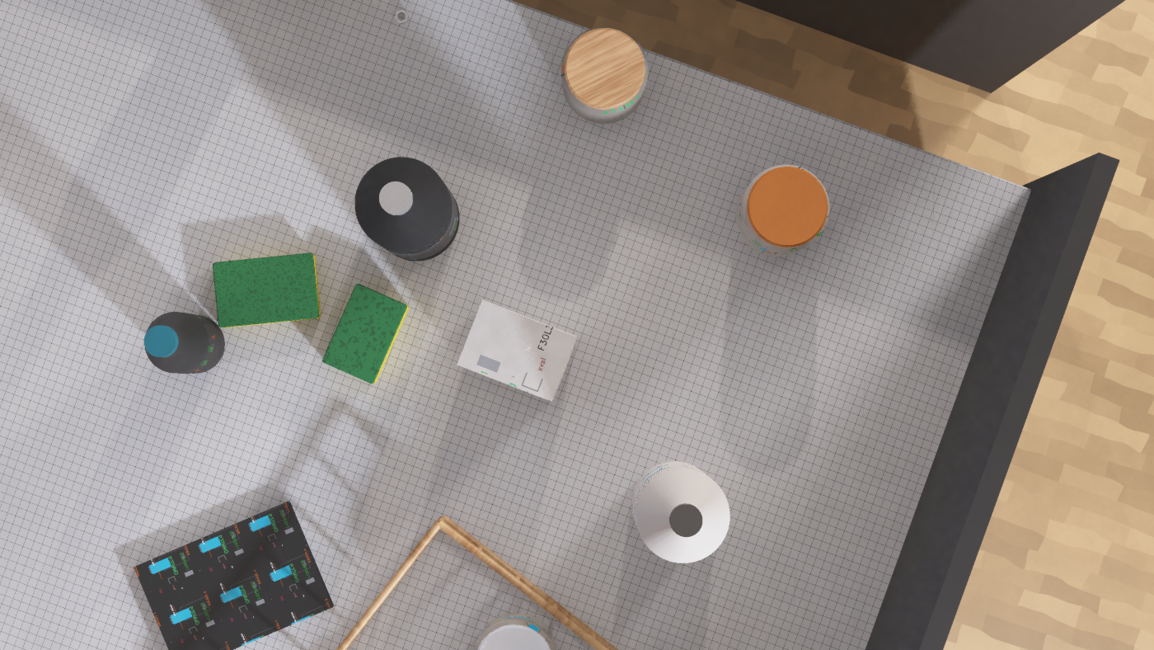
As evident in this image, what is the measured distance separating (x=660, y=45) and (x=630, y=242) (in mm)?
905

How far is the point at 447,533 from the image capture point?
2.620 m

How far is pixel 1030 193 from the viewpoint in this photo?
8.885 feet

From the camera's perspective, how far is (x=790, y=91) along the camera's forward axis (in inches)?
140.39

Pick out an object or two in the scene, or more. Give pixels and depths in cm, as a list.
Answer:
- jar [604, 75]: 258.7 cm
- sponge [365, 333]: 267.3 cm

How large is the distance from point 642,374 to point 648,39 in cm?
96.2

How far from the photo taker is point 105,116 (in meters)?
2.716

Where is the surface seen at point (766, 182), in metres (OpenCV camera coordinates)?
(0.184, -0.139, 2.576)

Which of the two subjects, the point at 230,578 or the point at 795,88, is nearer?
the point at 230,578

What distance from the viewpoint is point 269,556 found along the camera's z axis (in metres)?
2.692

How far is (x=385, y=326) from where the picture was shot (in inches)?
105.26

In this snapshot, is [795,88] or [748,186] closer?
[748,186]

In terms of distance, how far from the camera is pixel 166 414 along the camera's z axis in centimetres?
271.0

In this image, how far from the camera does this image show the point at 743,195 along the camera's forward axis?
2.634m

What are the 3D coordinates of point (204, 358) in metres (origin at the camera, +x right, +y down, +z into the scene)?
(-0.366, 0.033, 2.591)

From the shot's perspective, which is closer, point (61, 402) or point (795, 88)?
point (61, 402)

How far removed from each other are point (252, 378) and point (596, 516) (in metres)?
0.380

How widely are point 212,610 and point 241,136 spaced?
486 mm
